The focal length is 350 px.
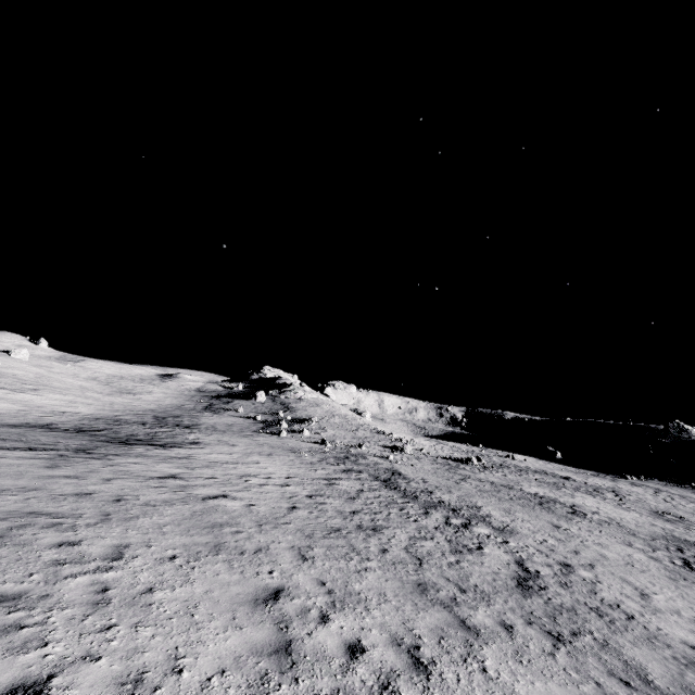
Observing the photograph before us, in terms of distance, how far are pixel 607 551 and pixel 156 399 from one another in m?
81.9

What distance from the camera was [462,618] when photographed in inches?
294

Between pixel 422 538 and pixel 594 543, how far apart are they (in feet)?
37.9

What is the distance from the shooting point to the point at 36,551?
20.5ft

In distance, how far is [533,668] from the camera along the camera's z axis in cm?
612

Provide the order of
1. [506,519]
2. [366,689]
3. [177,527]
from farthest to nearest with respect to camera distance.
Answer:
1. [506,519]
2. [177,527]
3. [366,689]

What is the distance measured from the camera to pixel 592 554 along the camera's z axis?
52.5ft

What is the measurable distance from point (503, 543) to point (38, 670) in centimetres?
1585

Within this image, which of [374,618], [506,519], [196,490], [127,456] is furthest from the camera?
[506,519]

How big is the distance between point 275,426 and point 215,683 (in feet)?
201

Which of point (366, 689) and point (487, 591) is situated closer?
point (366, 689)

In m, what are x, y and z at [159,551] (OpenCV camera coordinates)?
(-4.05, 4.37, 7.46)

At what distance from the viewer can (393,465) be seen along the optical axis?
3906 cm

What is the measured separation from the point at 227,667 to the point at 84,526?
220 inches

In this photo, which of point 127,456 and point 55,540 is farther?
point 127,456

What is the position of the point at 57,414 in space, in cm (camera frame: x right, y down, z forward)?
(-3164, 727, 3784)

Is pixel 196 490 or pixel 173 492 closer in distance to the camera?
pixel 173 492

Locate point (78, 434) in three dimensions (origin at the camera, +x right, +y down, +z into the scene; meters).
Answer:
(-19.90, 6.47, 25.73)

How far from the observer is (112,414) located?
46.7 m

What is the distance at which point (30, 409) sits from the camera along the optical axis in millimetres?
37375

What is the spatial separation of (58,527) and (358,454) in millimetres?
38562

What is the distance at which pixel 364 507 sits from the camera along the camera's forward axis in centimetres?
1670

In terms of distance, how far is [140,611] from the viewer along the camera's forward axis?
5.19 metres
